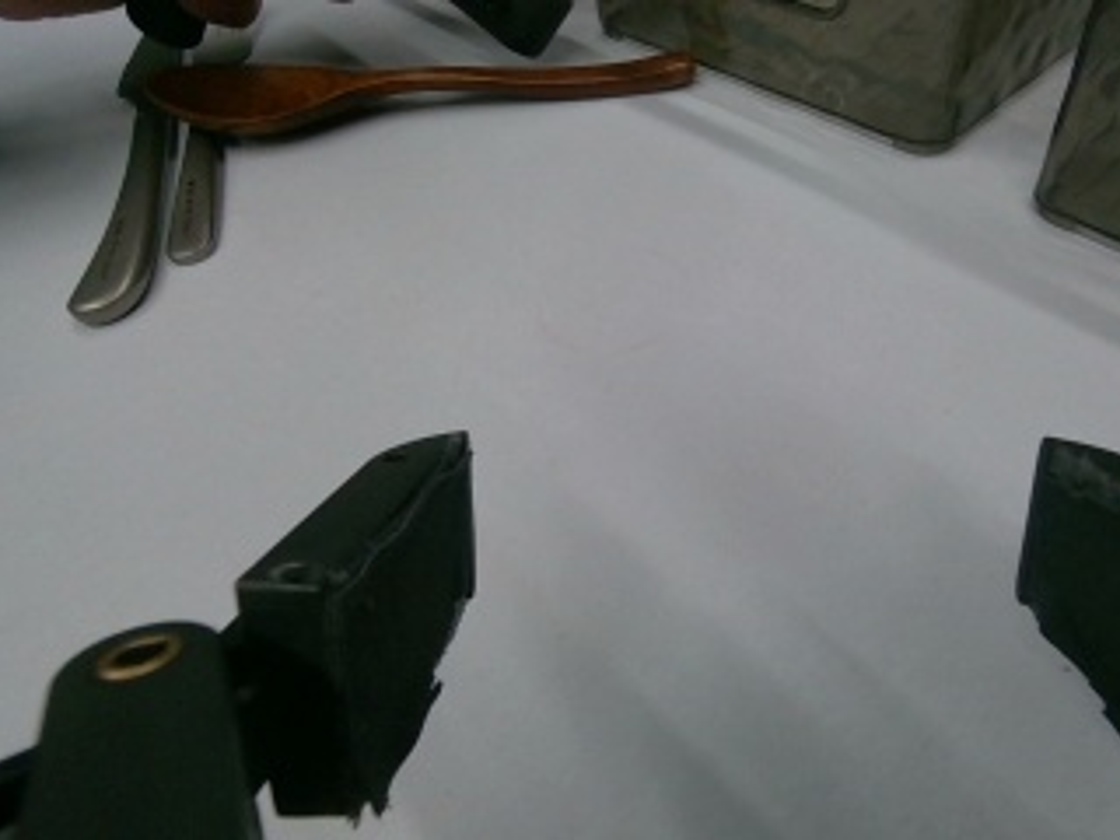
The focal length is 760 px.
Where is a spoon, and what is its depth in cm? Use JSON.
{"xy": [397, 82], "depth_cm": 25.5}
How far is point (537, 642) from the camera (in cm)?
13.5
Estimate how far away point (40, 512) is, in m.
0.165
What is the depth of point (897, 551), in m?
0.139
